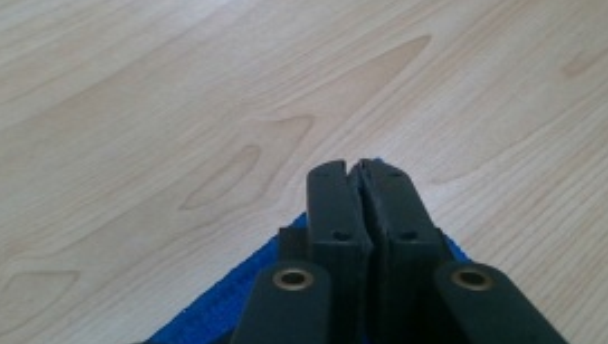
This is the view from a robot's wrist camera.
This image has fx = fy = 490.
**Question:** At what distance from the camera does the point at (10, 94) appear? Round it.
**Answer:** 18 centimeters

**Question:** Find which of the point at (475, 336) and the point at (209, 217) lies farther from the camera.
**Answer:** the point at (209, 217)

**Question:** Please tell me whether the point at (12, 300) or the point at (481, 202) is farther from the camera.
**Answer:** the point at (481, 202)

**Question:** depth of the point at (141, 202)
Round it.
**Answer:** 17 centimeters

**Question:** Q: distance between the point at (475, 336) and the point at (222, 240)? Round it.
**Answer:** 11 centimeters

